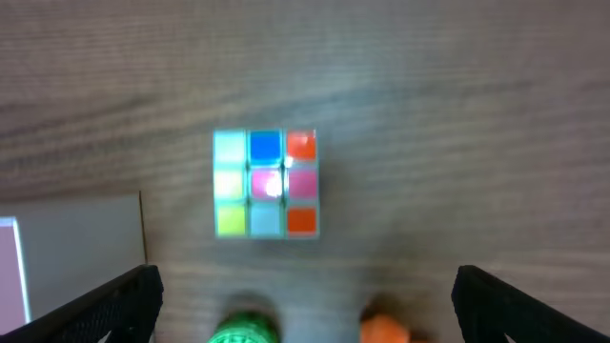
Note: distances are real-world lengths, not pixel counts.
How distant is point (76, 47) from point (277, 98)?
0.151m

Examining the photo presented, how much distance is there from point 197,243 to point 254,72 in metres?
0.128

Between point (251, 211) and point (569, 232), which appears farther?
point (569, 232)

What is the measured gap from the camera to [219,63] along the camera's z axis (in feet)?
0.708

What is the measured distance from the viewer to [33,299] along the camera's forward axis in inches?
5.26

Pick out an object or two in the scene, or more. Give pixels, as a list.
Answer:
- green cap (243, 330)

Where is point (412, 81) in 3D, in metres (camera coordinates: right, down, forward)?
(0.075, -0.060, 0.209)

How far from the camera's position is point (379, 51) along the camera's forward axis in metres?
0.210

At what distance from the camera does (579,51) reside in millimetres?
203

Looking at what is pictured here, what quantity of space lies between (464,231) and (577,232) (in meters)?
0.075

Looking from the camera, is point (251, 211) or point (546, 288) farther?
point (546, 288)

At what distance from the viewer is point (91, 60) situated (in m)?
0.221

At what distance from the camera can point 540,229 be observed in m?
0.208

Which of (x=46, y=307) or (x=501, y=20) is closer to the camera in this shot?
(x=46, y=307)

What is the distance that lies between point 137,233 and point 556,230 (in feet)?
0.947

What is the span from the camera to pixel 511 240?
0.210 m

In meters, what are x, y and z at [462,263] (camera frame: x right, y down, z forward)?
(0.111, 0.064, 0.212)

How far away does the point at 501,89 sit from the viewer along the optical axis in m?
0.206
